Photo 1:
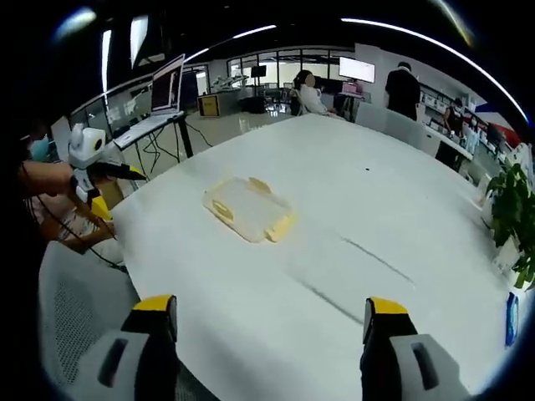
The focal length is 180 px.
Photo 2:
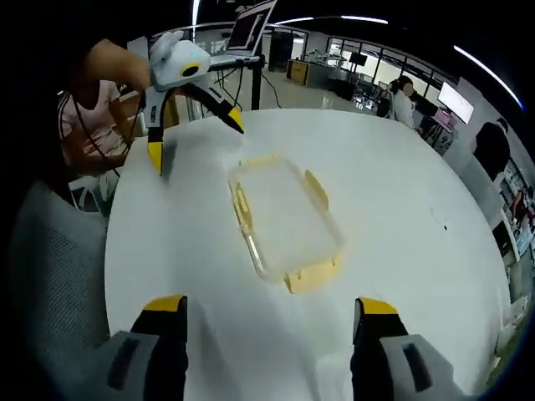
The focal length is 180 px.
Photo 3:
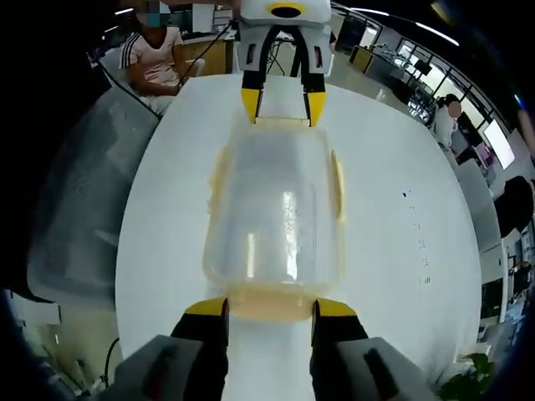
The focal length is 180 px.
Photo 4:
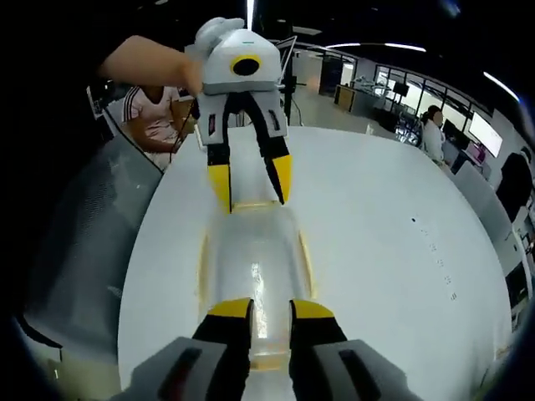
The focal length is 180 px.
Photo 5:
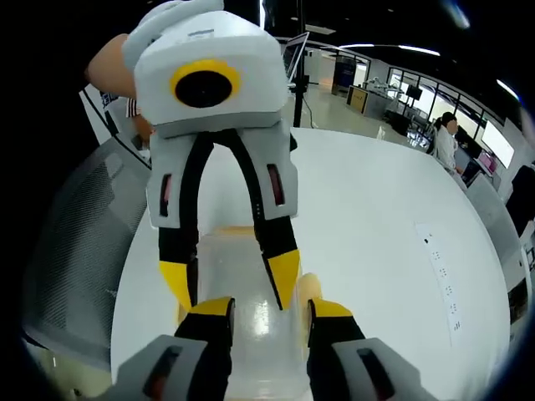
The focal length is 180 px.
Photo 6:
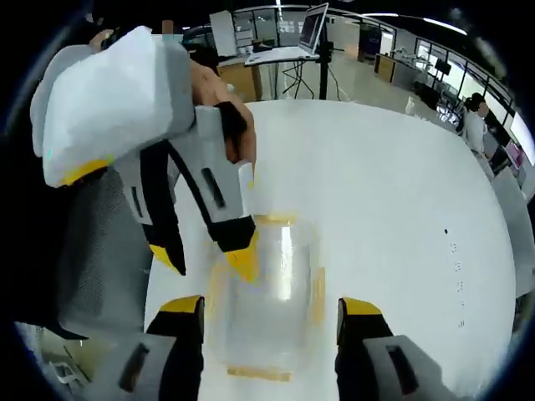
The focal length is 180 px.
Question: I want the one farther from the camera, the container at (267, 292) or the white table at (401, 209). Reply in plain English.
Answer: Comparing the container at (267, 292) with the white table at (401, 209), the object at greater depth is the white table.

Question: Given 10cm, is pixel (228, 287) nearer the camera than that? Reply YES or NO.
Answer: NO

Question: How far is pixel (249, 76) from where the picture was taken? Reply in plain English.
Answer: From where the picture was taken, pixel (249, 76) is about 136.8cm away.

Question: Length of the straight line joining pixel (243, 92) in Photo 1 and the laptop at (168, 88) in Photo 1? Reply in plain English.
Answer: The laptop at (168, 88) in Photo 1 lies at a distance from pixel (243, 92) in Photo 1 of about 402.6cm.

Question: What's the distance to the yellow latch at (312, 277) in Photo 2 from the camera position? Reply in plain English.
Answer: The yellow latch at (312, 277) in Photo 2 sits 17.4cm from the camera.

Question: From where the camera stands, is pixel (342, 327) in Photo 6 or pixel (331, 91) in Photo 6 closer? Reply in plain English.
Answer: The nearer to the camera, of pixel (342, 327) in Photo 6 and pixel (331, 91) in Photo 6, is pixel (342, 327) in Photo 6.

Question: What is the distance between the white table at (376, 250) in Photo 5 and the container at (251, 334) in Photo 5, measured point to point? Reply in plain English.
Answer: The real-world distance between the white table at (376, 250) in Photo 5 and the container at (251, 334) in Photo 5 is approximately 23.3cm.

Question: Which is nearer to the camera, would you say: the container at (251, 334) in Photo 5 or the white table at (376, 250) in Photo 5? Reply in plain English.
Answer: The nearer to the camera, of the container at (251, 334) in Photo 5 and the white table at (376, 250) in Photo 5, is the container.

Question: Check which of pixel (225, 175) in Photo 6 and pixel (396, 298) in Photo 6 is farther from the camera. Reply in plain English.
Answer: Ranking pixel (225, 175) in Photo 6 and pixel (396, 298) in Photo 6 by depth, the farther comes out as pixel (396, 298) in Photo 6.

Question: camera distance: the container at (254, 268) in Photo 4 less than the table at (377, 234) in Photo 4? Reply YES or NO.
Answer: YES

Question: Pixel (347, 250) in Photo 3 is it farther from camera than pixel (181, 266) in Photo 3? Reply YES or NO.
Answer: YES

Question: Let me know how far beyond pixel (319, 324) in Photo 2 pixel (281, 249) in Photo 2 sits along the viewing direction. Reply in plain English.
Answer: How much farther pixel (281, 249) in Photo 2 is than pixel (319, 324) in Photo 2 from the camera: 4.2cm.

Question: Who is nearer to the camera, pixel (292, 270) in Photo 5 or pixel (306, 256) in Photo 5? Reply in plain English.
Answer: Of pixel (292, 270) in Photo 5 and pixel (306, 256) in Photo 5, the camera is closer to pixel (292, 270) in Photo 5.

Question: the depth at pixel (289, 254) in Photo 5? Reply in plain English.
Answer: Along the camera's viewing axis, pixel (289, 254) in Photo 5 is 11.3cm out.

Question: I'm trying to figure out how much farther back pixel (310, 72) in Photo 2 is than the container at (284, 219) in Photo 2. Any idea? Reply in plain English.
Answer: The extra depth of pixel (310, 72) in Photo 2 over the container at (284, 219) in Photo 2 is 261.9cm.

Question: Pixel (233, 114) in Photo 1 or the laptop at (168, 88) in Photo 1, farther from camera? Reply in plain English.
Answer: Looking at pixel (233, 114) in Photo 1 and the laptop at (168, 88) in Photo 1, the one further back is pixel (233, 114) in Photo 1.

